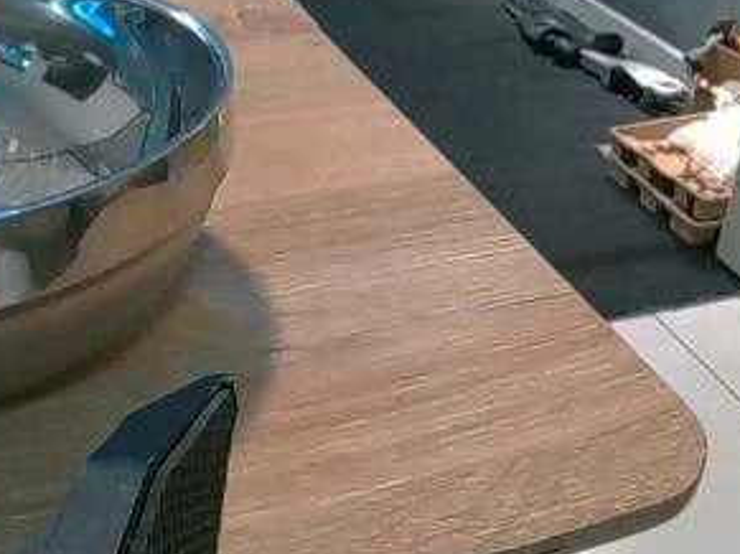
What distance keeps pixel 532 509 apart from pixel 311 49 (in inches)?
11.58

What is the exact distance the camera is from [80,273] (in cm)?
21.9

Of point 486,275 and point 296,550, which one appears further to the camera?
point 486,275

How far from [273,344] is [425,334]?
0.042 m

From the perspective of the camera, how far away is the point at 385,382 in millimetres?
267

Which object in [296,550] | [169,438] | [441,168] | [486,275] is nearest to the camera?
[169,438]

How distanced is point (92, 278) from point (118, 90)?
0.087m

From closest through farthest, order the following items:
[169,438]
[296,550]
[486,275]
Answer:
[169,438], [296,550], [486,275]

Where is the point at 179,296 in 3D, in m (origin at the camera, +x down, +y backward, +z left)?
(0.005, -0.296, 0.054)

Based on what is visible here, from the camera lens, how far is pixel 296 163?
0.372 m

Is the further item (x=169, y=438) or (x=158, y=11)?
(x=158, y=11)

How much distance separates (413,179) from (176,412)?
274mm

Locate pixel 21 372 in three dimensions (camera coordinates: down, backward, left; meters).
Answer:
(0.022, -0.240, 0.080)

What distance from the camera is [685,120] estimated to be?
5.713 ft

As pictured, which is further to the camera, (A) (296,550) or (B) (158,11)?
(B) (158,11)

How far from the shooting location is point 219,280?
303 millimetres

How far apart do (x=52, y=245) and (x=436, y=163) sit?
195 millimetres

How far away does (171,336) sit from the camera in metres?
0.278

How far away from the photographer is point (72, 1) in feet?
1.018

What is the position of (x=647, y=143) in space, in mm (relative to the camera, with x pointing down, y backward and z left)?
(-224, -1705, -464)

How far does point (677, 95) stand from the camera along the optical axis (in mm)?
1927

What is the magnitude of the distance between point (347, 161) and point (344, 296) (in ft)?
0.290

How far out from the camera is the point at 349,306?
29.6cm
